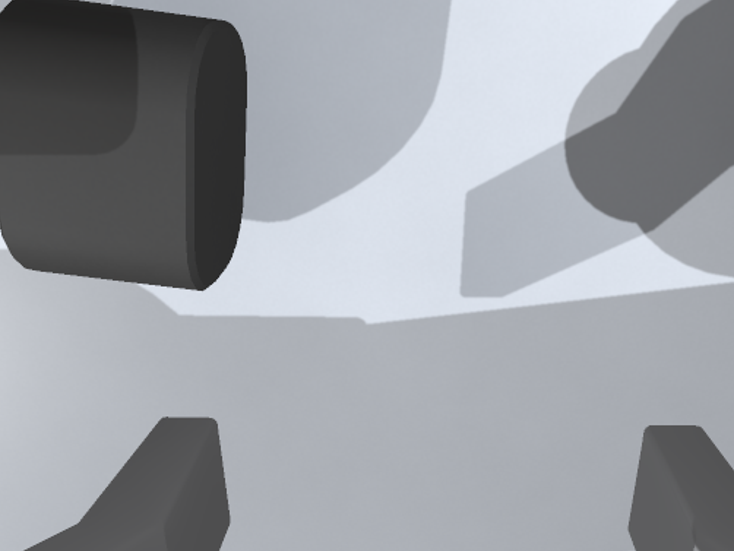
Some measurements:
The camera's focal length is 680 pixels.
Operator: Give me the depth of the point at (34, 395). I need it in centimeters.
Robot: ~15.9 centimeters.
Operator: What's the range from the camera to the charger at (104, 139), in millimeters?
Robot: ~102 millimeters.
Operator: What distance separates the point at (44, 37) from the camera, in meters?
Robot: ~0.101 meters.
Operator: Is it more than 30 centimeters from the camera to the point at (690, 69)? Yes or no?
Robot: No.
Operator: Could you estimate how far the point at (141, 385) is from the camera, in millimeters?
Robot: ~156 millimeters.
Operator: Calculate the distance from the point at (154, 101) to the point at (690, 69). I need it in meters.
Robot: ~0.093 meters.
